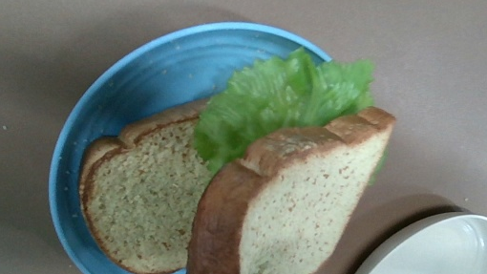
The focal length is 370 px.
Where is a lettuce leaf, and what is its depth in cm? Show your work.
Location: (274, 94)
Edge pixels: (195, 133), (368, 60)
Apparent size = sqrt((368 - 195)**2 + (133 - 60)**2) = 188 px
Real size ~ 9.2 cm
Distance from the camera = focal length * real size / apparent size = 370 * 9.2 / 188 = 18.1 cm
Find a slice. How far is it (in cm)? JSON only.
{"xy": [274, 212], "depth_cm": 13.9}
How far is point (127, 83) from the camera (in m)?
0.20
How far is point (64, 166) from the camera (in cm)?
19.9
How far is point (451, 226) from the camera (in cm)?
36.7
